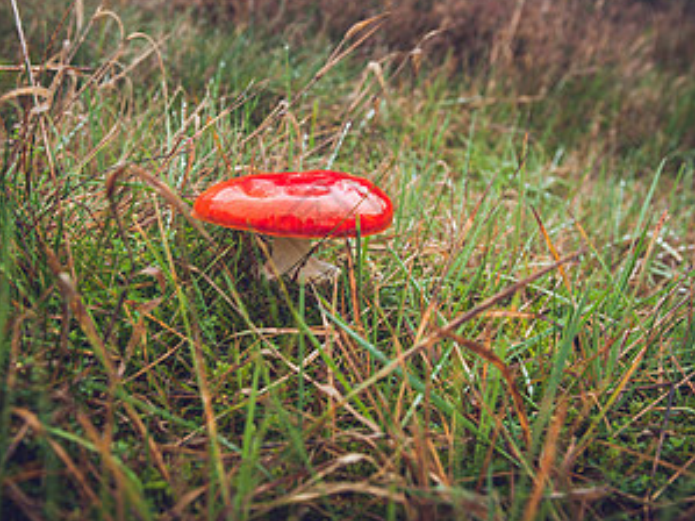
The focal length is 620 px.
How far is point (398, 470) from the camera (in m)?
0.303
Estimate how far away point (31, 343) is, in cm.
31.5
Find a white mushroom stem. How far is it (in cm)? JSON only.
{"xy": [296, 261], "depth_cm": 41.5}
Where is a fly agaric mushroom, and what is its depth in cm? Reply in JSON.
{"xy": [298, 215], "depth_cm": 34.4}
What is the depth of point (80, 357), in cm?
33.6
